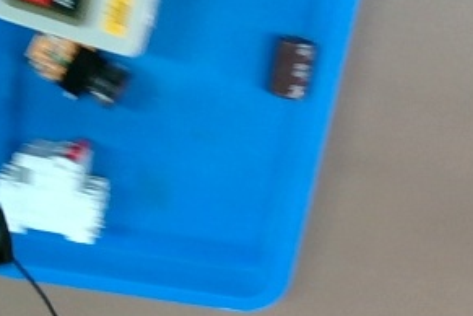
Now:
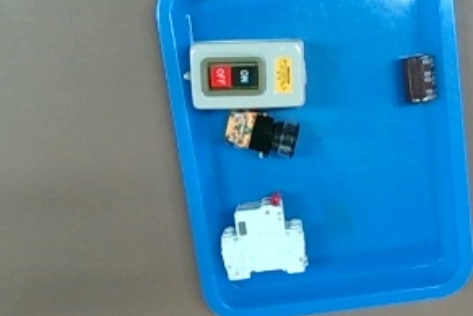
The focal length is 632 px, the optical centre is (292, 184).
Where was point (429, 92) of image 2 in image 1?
[297, 88]
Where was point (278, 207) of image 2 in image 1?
[76, 162]
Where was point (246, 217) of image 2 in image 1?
[31, 163]
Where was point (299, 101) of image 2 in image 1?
[132, 50]
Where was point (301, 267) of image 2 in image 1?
[88, 239]
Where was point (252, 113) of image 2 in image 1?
[67, 42]
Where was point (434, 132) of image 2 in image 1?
[290, 132]
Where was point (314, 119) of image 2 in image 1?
[153, 69]
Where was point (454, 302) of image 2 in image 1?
[255, 313]
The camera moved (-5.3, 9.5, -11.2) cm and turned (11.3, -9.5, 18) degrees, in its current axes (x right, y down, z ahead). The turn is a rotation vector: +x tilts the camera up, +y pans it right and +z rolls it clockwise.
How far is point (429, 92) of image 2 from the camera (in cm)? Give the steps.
In image 1: (297, 88)
Lens distortion: small
Without the rotation = (297, 88) rotated by (-11.3, 9.5, -18) degrees = (390, 198)
Shift in y = 198 - 92 = 106 px
Pixels from centre = 198 - 184 = 14 px
Depth = (focal length × move down - pixels from centre × move ahead) / shift = (632 × 9.5 - 14 × (-11.2)) / 106 = (6004 - (-156.8)) / 106 = 6160.8 / 106 = 58.1 cm
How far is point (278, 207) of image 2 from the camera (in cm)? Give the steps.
In image 1: (76, 162)
Lens distortion: small
Without the rotation = (76, 162) rotated by (-11.3, 9.5, -18) degrees = (206, 335)
Shift in y = 335 - 207 = 128 px
Pixels from centre = 335 - 184 = 151 px
Depth = (focal length × move down - pixels from centre × move ahead) / shift = (632 × 9.5 - 151 × (-11.2)) / 128 = (6004 - (-1691.2)) / 128 = 7695.2 / 128 = 60.1 cm
